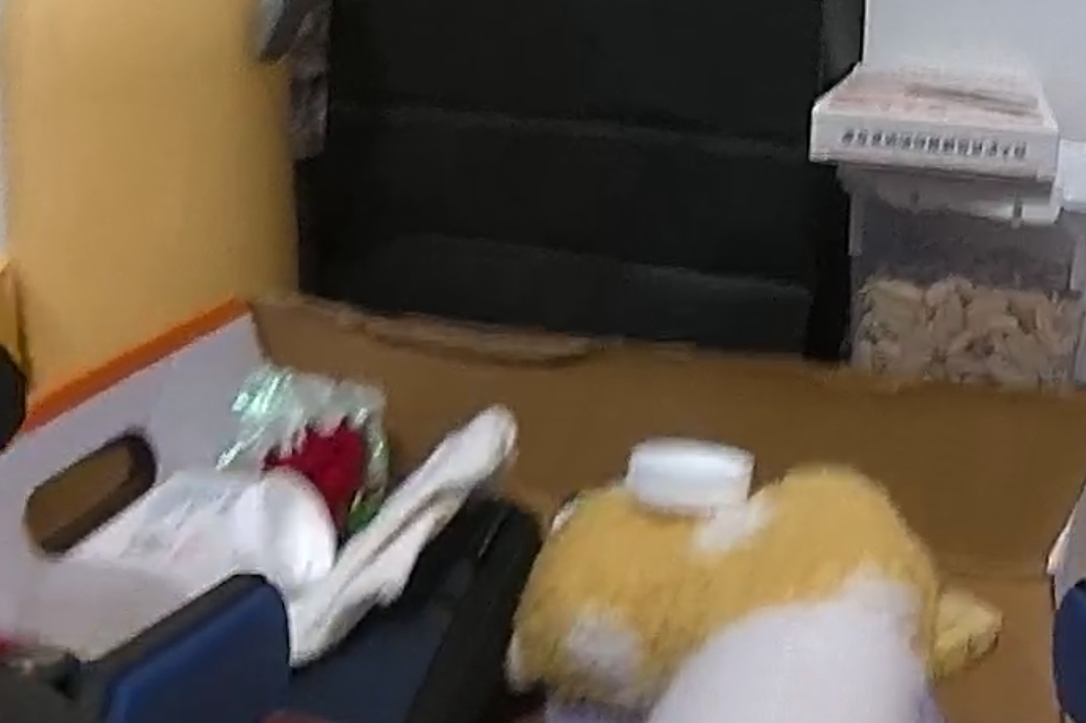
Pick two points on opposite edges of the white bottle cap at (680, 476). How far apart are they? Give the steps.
Real span ≈ 3.1 cm
Edges: (625, 473), (751, 482)
Span in pixels = √((751 − 625)² + (482 − 473)²) = 126 px
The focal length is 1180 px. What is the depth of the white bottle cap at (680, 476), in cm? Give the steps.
Distance = focal length × real span ÷ span in pixels = 1180 × 3.1 ÷ 126 = 29.0 cm
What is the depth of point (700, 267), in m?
0.536
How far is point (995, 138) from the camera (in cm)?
44.0
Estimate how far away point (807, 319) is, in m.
0.523
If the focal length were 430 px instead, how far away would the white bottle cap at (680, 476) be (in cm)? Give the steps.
Distance = focal length × real span ÷ span in pixels = 430 × 3.1 ÷ 126 = 10.6 cm
